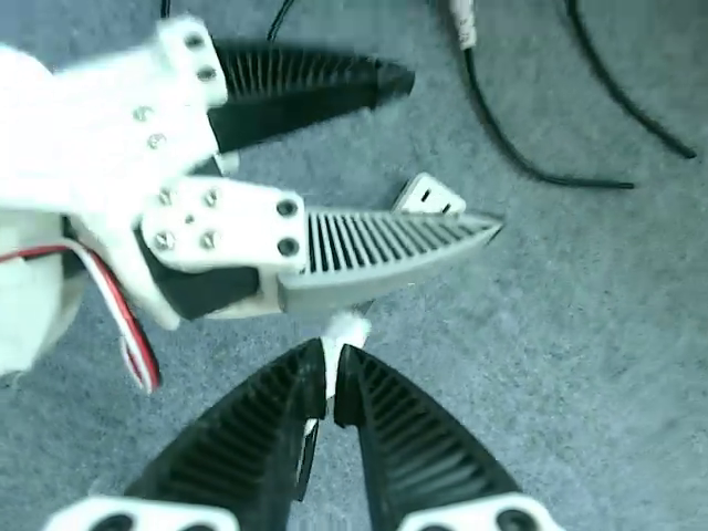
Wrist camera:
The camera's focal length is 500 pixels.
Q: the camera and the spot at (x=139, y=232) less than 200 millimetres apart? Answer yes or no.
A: yes
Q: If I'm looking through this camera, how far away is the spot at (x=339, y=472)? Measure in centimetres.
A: It's roughly 26.5 centimetres from the lens.
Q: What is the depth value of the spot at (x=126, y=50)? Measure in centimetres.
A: Its depth is about 22.7 centimetres.
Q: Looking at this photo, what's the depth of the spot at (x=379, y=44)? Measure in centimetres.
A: The camera is 24.4 centimetres from the spot at (x=379, y=44).
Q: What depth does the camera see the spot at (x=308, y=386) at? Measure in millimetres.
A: Depth: 115 millimetres.
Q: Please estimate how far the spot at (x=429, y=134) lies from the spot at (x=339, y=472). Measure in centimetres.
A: Estimated: 18.3 centimetres.
